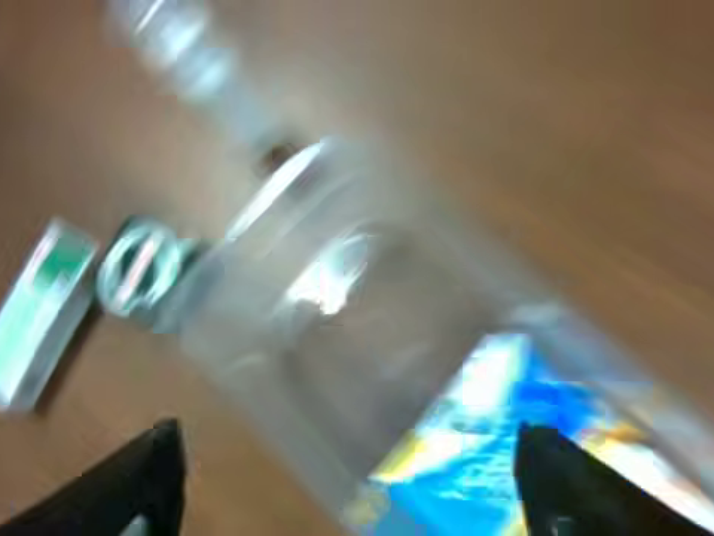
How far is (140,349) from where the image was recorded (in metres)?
0.349

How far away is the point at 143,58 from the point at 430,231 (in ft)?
0.936

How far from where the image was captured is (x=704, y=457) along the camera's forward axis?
10.82 inches

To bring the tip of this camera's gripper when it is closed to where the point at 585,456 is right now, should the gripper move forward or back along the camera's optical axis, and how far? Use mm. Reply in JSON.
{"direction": "back", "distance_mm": 20}

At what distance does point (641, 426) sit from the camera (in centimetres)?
28.4

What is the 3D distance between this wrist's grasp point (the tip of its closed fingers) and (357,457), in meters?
0.230

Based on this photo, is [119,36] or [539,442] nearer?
[539,442]

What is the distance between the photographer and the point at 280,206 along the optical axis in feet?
1.161

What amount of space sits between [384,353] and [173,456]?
237 millimetres

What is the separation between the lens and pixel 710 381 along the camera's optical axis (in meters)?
0.283

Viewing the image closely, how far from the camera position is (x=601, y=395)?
0.291 m

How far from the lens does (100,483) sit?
6.7 cm

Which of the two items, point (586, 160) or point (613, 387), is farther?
point (586, 160)

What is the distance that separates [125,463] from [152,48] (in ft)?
1.377

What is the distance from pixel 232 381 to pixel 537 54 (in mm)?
318

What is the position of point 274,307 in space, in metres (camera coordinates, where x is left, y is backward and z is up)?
(0.057, -0.338, -0.027)

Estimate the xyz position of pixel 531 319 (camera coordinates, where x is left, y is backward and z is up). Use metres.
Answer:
(-0.112, -0.308, -0.033)

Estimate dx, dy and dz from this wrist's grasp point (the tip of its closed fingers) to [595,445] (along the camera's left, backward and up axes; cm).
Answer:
(-12.7, -16.1, -6.1)

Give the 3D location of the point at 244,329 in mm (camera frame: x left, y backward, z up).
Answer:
(78, -339, -43)

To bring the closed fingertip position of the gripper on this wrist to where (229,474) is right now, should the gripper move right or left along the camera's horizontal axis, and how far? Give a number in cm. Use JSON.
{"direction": "left", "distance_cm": 8.5}

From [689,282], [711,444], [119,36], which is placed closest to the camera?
[711,444]

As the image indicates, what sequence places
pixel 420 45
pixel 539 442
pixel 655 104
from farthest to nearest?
pixel 420 45 > pixel 655 104 > pixel 539 442

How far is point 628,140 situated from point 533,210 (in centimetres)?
8.0

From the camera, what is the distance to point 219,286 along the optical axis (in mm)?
349

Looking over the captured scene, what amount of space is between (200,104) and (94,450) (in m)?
0.269

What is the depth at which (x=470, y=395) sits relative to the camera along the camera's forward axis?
274mm

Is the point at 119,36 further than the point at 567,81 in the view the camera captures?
Yes
